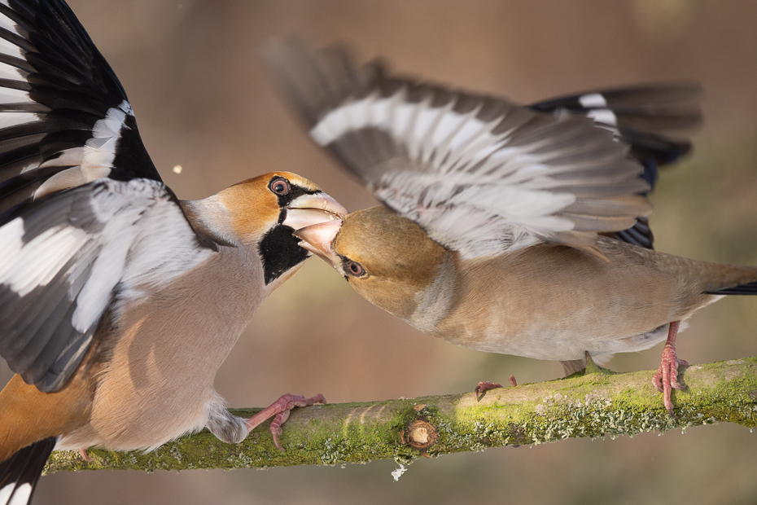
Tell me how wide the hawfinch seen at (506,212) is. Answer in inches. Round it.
3
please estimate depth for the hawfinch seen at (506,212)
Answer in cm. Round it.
22
